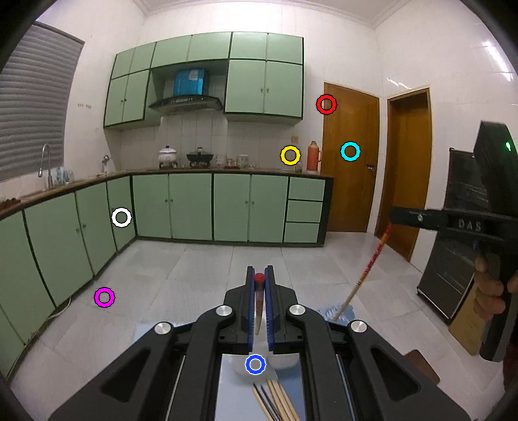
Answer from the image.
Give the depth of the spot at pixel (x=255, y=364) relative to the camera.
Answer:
Approx. 1 foot.
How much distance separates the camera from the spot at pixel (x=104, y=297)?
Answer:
Approx. 3 feet.
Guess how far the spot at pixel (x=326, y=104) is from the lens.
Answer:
Approx. 7 feet.
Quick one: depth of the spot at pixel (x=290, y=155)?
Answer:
Approx. 8 feet.
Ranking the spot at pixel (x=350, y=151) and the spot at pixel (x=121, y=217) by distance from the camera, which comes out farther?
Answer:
The spot at pixel (x=350, y=151).
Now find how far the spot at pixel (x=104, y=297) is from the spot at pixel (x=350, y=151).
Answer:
Approx. 10 feet.
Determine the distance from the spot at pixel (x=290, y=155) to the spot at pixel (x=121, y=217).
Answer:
Approx. 7 feet.
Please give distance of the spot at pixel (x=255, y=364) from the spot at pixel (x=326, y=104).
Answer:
Approx. 9 feet.
